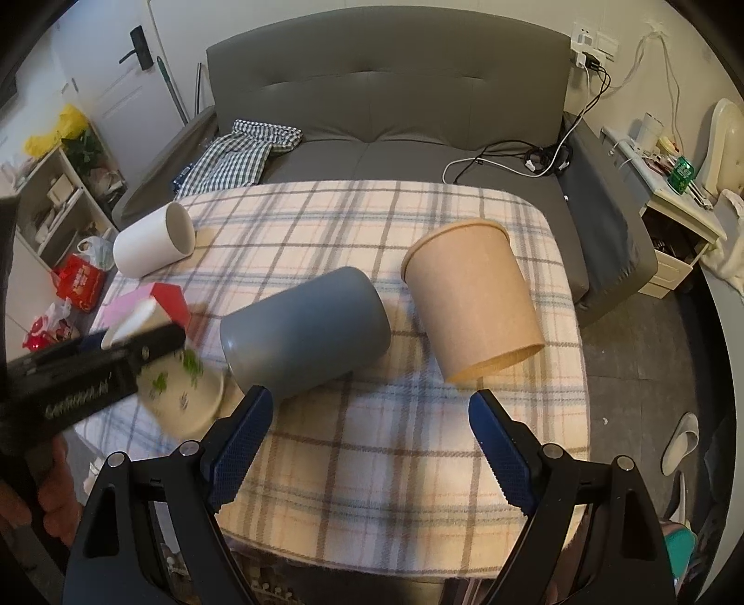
Towing the gray cup seen at [316, 330] and the white cup seen at [161, 238] away from the lens together, is the gray cup seen at [316, 330] the trailing one?
yes
When the wrist drifts right in the image from above the white cup seen at [161, 238], is it going away from or toward the tan paper cup seen at [463, 278]?
toward
With x increasing toward the image's left edge, which of the tan paper cup seen at [463, 278] or the gray cup seen at [316, 330] has the larger x?
the gray cup
In the OpenGL convention, where the camera looks down the negative z axis, which object has the more negative z value, the gray cup seen at [316, 330] or the white cup seen at [161, 238]?
the white cup
Which one, the white cup seen at [161, 238] or the gray cup seen at [316, 330], is not the leftmost of the two?
the gray cup
